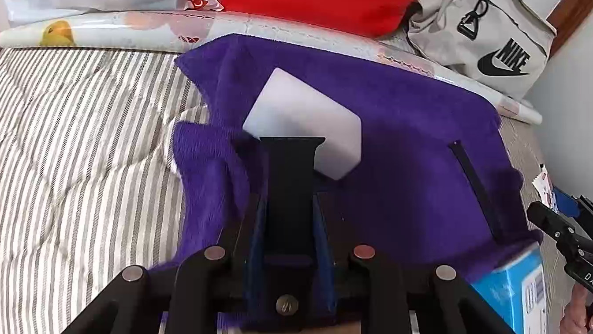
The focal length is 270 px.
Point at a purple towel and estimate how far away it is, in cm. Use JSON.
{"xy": [402, 134], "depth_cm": 25.8}
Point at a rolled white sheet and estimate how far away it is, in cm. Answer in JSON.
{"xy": [221, 28], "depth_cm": 21.6}
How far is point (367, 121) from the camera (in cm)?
25.2
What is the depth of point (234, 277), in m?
0.072
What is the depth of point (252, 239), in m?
0.088
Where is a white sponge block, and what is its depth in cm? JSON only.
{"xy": [305, 120], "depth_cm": 18.2}
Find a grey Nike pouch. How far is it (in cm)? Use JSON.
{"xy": [482, 32], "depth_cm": 28.2}
